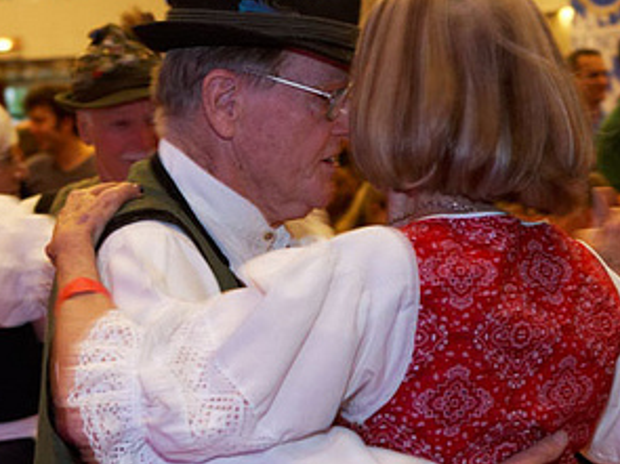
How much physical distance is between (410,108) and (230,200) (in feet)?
1.37

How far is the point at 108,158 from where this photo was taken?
2.73 m

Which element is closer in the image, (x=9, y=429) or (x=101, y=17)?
(x=9, y=429)

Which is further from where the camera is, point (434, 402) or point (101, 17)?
point (101, 17)

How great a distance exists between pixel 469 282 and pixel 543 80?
20cm

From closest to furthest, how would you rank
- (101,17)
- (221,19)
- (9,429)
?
(221,19), (9,429), (101,17)

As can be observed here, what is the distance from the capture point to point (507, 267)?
1.30 meters

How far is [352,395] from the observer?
1297mm

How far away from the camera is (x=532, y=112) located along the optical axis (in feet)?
4.22

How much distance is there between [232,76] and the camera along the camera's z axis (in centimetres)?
165

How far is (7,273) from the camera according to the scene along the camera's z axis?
2.27m

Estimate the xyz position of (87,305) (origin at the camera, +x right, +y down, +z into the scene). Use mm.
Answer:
(-217, 71, 1385)

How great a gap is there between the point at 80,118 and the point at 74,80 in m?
0.10

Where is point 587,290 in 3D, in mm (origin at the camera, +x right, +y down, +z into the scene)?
(273, 58, 1362)

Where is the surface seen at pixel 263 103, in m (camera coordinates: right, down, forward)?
(-0.06, -0.15, 1.66)

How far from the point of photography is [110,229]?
153 centimetres

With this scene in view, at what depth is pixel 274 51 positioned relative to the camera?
1656mm

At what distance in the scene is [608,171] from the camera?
510 centimetres

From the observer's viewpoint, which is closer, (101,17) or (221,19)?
(221,19)

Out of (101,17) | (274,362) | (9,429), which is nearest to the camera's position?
(274,362)

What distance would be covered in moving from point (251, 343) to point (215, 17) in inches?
21.1

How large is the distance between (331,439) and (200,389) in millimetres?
129

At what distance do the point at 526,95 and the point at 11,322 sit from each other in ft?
4.06
